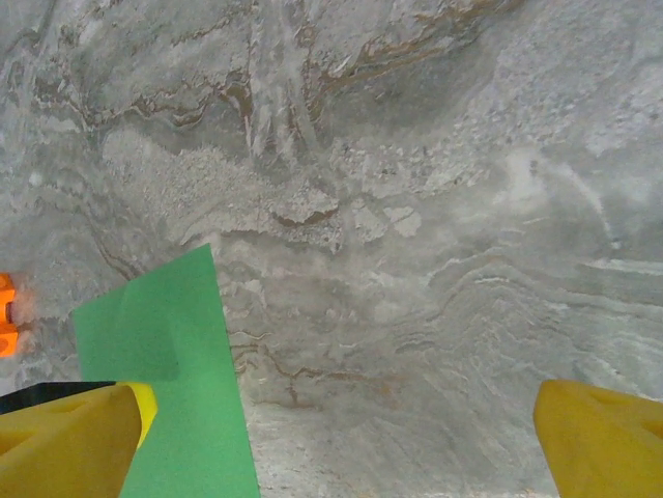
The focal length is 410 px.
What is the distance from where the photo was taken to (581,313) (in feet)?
0.416

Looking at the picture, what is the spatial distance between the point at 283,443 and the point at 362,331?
78 millimetres

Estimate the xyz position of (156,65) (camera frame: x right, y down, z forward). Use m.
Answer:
(-0.116, -0.121, 0.265)

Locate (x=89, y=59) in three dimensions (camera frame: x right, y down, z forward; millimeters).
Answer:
(-196, -152, 322)

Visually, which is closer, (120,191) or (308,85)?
(308,85)

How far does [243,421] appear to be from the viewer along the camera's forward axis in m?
0.219

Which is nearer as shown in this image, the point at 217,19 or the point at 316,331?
the point at 316,331

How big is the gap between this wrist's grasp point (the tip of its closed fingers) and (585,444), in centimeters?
5.0

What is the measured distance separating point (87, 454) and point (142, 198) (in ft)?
0.754

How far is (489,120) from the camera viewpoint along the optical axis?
0.143 m

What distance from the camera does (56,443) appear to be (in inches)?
2.69

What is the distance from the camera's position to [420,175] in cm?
15.9

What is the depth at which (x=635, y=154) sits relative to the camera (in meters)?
0.119

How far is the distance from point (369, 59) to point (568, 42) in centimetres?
7.5

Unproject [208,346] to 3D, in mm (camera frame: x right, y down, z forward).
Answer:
(-72, 56, 234)

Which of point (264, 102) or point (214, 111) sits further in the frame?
point (214, 111)

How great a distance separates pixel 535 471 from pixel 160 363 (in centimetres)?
22.2

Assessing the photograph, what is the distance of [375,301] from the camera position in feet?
0.560

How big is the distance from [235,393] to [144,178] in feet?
0.516

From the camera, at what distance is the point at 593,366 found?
125 mm

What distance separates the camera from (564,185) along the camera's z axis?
0.425 ft

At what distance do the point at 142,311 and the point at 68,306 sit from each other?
0.123 m

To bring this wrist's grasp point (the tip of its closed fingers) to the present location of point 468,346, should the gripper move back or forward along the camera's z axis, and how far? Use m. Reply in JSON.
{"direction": "forward", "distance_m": 0.055}

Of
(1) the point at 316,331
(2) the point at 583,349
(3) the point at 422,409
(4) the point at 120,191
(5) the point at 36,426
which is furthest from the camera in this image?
(4) the point at 120,191

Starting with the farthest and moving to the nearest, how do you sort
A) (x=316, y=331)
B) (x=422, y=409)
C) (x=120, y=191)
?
(x=120, y=191) > (x=316, y=331) > (x=422, y=409)

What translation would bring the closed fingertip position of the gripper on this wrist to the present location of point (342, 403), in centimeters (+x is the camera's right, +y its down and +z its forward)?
(0.3, 3.4, 8.8)

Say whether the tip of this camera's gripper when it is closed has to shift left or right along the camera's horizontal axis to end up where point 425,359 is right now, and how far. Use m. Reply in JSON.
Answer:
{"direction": "right", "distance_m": 0.035}
